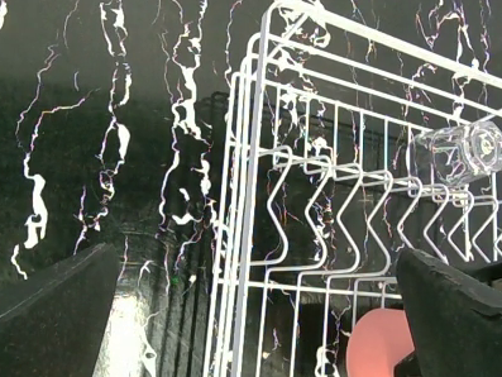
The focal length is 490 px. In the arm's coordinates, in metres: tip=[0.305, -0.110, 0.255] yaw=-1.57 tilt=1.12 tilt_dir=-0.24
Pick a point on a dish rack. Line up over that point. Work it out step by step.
Dish rack: at (333, 96)
Spot straight below the gripper: (111, 283)
Offset right in the image: about 0.195 m
Offset up in the image: about 0.185 m
Image right, in the arm's axes = (cos(yaw), sin(yaw)) = (cos(-1.57), sin(-1.57)) = (0.001, -1.000)
Image up, in the arm's axes = (-sin(yaw), cos(yaw)) = (1.000, 0.001)
Move = offset right * image right + offset up * image up = 0.195 * (0.001, -1.000) + 0.185 * (1.000, 0.001) = (0.185, -0.195) m
New position = tip + move = (0.305, -0.110) + (0.185, -0.195) = (0.490, -0.305) m
Length of the move = sqrt(0.185^2 + (-0.195)^2) = 0.269 m
Already lined up (within 0.02 m)? 0.269 >= 0.02, so no
